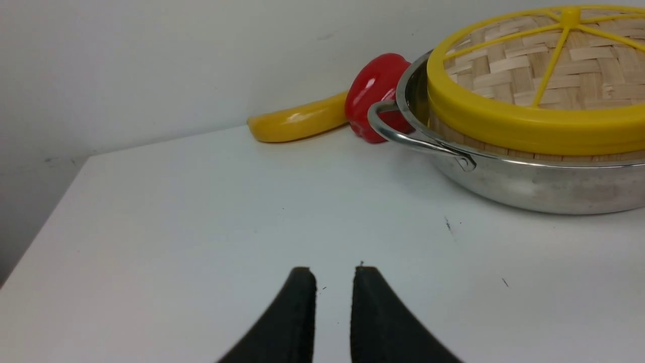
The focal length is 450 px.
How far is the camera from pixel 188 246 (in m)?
0.390

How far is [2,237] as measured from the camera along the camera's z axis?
610 millimetres

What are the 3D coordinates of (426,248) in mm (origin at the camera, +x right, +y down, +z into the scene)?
(76, 46, 341)

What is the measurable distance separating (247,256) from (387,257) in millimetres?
113

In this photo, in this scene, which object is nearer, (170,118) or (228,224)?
(228,224)

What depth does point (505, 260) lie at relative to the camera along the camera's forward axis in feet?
1.045

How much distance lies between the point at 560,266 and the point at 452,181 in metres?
0.120

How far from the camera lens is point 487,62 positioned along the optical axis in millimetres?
352

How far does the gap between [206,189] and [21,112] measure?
0.240 m

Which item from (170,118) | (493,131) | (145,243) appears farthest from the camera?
(170,118)

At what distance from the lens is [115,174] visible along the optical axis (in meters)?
0.513

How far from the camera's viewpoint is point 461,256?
328 mm

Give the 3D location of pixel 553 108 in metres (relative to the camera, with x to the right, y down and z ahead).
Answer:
(0.150, -0.052, 0.300)

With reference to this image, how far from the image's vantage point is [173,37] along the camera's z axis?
483 millimetres

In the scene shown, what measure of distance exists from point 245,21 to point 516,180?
32.3 cm

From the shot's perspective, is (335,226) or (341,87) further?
(341,87)

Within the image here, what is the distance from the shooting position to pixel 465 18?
51.2 centimetres

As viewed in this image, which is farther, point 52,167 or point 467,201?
point 52,167

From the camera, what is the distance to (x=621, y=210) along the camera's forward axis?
13.23 inches

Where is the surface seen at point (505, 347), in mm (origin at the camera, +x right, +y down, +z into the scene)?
(105, 93, 266)

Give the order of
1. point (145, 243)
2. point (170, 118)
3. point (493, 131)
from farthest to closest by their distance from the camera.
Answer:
1. point (170, 118)
2. point (145, 243)
3. point (493, 131)

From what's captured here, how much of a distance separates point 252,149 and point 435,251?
253 millimetres

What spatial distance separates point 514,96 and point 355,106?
18.0 centimetres
